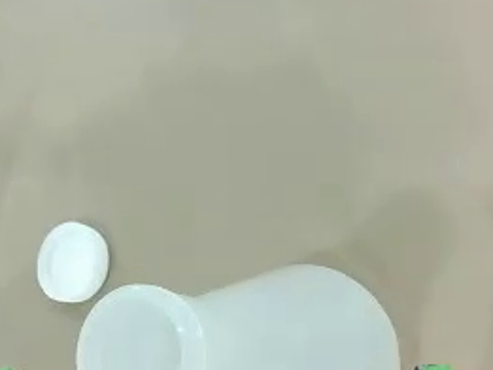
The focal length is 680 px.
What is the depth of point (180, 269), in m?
0.413
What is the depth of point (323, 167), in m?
0.381
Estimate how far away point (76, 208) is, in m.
0.465
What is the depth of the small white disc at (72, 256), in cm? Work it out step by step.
Physical span: about 5.4 cm
Edges: (72, 221), (72, 302)
Span in pixels = 302 - 221 = 81 px
Distance from the camera = focal length * physical span / span in pixels = 680 * 5.4 / 81 = 45.3 cm
